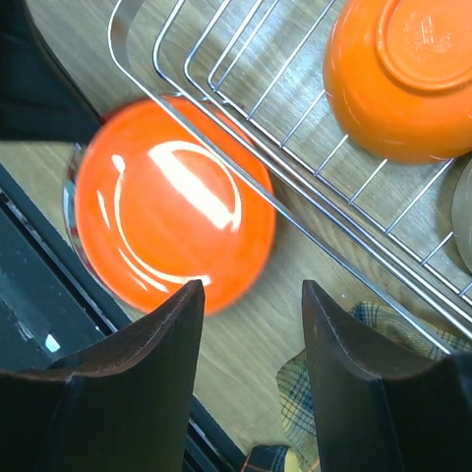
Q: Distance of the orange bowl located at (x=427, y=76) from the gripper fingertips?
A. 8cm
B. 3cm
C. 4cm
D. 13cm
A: D.
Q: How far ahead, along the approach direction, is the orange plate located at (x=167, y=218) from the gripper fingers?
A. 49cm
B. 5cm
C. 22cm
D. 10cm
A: D.
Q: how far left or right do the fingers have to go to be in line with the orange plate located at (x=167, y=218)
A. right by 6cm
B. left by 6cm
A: B.
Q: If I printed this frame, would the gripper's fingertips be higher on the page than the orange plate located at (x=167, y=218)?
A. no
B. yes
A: A.
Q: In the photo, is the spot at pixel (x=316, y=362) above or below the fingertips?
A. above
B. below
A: B.
